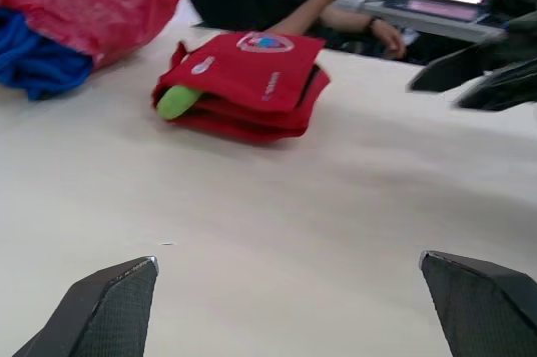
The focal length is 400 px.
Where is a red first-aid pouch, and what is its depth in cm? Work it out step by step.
Pixel: (259, 79)
Opposite edges: (160, 79), (319, 92)
Size in pixels = √((319 − 160)² + (92 − 79)²) = 160 px
Physical size ≈ 16.1 cm
Depth = focal length × physical size ÷ size in pixels = 400 × 16.1 ÷ 160 = 40.3 cm
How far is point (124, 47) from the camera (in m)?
0.514
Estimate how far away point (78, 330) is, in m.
0.063
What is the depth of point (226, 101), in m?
0.386
